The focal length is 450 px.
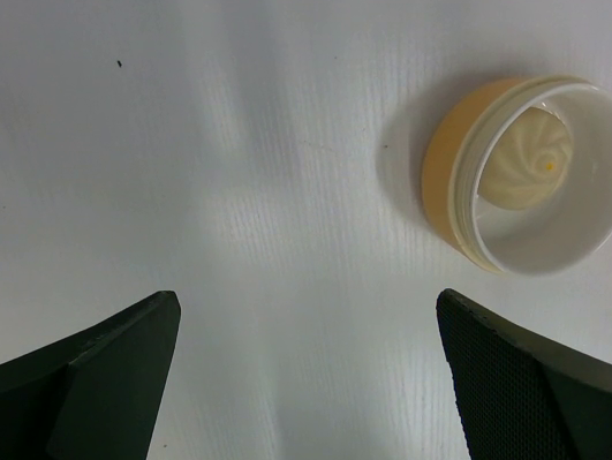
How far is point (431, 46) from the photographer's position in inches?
10.21

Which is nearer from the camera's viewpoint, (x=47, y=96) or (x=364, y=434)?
(x=47, y=96)

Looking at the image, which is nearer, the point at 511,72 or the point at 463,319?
the point at 463,319

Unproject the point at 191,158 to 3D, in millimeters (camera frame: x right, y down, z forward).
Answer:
(-62, -39, 245)

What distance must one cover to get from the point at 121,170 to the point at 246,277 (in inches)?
3.69

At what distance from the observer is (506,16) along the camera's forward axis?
10.44 inches

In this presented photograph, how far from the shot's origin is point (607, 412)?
0.064m

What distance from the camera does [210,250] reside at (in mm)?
264

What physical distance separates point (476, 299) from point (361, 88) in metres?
0.175

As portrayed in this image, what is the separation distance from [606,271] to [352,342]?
213mm

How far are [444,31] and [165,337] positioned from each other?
226mm

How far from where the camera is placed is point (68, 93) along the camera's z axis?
22.0 cm

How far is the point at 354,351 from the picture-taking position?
0.314m

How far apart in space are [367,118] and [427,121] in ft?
0.128

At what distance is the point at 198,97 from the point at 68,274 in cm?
12.2

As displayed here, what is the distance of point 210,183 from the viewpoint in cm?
25.2

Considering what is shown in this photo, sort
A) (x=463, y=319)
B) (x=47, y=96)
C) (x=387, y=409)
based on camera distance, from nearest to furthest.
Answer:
(x=463, y=319), (x=47, y=96), (x=387, y=409)

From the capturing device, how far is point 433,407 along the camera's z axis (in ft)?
1.152

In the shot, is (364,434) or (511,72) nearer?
(511,72)

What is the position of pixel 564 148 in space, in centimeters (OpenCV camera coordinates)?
(14.1, -4.5, 24.7)

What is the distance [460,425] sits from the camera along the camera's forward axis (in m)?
0.366

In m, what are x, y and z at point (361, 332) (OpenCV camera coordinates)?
(0.038, 0.071, 0.310)

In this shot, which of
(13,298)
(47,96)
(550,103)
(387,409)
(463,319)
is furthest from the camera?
(387,409)
